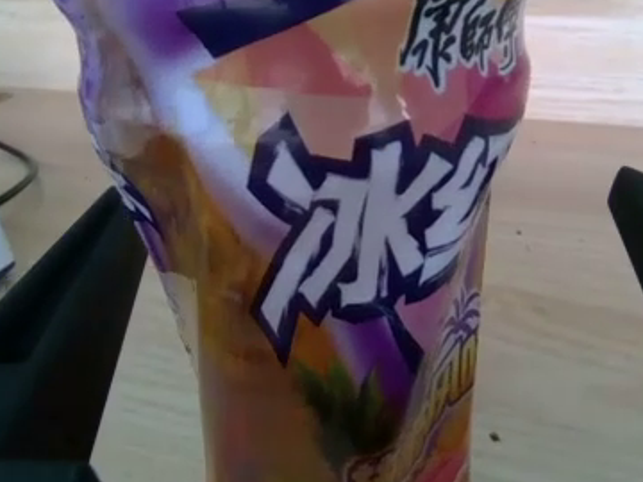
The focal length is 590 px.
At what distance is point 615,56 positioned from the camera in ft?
1.248

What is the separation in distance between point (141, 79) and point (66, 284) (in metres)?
0.045

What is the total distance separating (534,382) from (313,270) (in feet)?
0.539

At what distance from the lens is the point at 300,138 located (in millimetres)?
60

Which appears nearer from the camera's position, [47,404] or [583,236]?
[47,404]

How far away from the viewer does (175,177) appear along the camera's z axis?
69 mm

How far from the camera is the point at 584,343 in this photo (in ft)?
0.731

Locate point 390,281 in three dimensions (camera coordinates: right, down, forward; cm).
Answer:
(0.9, 0.5, 7.3)

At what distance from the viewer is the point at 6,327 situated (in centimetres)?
8.5

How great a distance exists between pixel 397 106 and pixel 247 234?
23 mm

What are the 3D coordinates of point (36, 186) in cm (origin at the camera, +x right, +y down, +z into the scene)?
(-18.5, -3.6, 38.8)

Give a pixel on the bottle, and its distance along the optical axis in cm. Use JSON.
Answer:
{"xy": [333, 231], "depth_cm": 6.7}

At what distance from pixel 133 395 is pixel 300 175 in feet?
0.599

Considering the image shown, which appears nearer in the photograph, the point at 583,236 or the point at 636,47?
the point at 583,236

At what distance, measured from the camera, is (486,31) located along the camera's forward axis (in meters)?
0.059

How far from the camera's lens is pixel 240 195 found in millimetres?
65

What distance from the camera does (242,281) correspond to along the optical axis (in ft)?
0.246

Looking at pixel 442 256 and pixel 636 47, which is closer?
pixel 442 256
